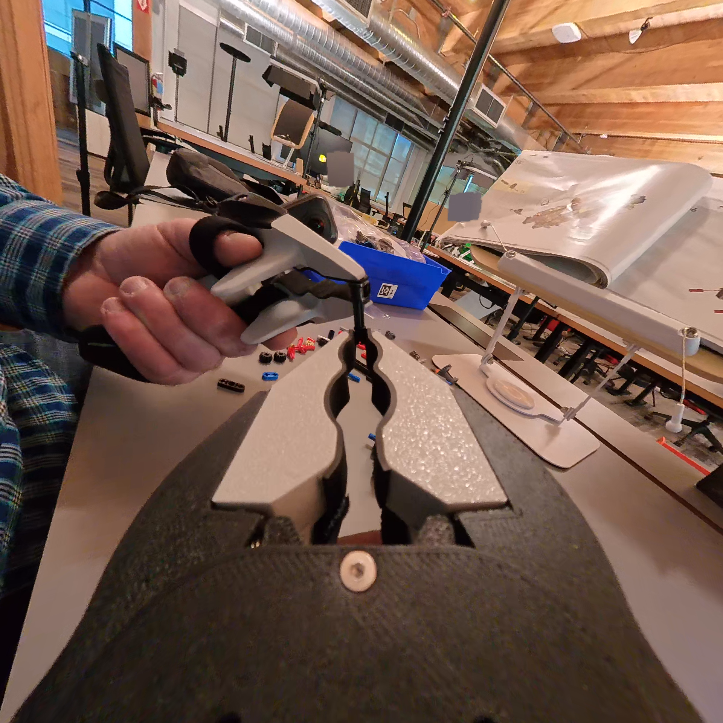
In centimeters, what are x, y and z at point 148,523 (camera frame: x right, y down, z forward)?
(-4.2, 3.2, 5.9)

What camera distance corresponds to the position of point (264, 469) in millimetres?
70

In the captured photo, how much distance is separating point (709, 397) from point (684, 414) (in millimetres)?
3469

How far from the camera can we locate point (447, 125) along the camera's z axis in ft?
3.522

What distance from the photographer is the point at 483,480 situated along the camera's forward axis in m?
0.068

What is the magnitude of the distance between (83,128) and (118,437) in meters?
1.761

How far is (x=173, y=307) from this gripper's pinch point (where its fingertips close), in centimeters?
10.9

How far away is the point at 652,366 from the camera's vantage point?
1.332 meters

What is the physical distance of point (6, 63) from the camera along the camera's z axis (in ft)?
1.351

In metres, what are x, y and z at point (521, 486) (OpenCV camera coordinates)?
(0.035, 0.028, 0.067)

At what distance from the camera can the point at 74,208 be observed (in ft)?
7.748

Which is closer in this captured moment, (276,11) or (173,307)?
(173,307)

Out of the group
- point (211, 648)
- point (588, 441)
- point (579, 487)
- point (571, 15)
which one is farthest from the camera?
point (571, 15)

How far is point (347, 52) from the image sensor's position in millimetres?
4992

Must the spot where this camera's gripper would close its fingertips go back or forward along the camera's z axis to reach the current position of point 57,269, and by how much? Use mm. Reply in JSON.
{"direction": "forward", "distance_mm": 35}

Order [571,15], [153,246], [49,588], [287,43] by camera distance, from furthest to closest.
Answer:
[287,43], [571,15], [153,246], [49,588]

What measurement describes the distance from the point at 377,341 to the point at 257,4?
656.6cm

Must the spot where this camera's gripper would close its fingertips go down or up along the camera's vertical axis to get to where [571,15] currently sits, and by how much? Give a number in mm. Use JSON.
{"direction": "up", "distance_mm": 3570}

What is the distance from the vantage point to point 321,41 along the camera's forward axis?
4.766 m

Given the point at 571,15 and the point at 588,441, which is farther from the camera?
the point at 571,15

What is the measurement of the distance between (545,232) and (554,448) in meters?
0.268

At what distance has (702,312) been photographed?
0.975 ft

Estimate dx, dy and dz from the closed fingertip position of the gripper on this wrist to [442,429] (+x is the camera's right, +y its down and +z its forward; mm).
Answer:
(21, 33, -71)

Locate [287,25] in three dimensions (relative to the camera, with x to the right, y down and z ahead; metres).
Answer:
(-1.090, -4.978, 4.492)

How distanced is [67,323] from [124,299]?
0.236 feet

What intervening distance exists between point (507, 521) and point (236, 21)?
7753 mm

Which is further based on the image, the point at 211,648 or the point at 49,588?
the point at 49,588
